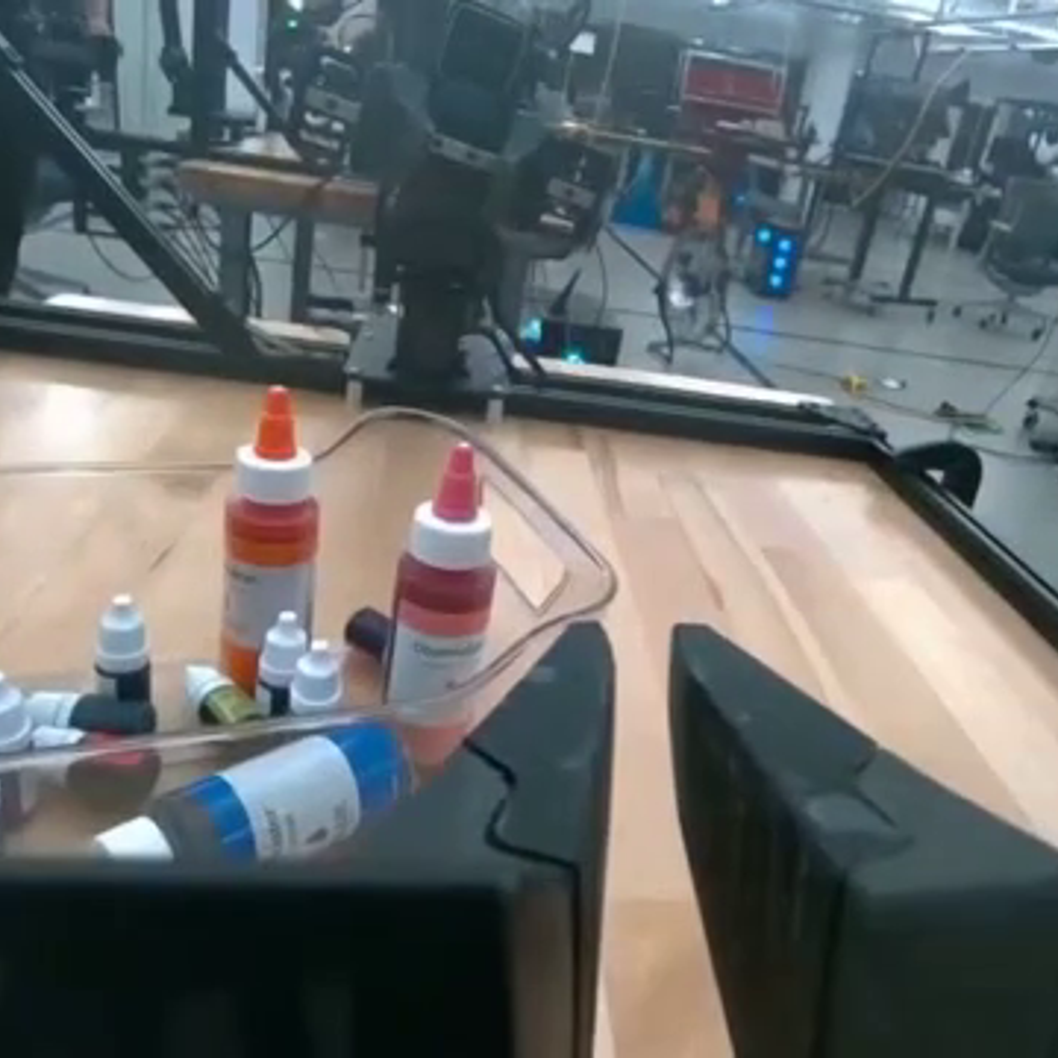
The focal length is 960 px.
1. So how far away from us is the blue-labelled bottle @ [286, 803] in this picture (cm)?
Roughly 28.4cm
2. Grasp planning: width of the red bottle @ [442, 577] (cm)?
Roughly 3.5cm
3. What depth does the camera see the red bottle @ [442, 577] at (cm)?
Roughly 32.9cm
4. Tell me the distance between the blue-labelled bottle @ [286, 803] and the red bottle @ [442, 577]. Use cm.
Roughly 9.0cm
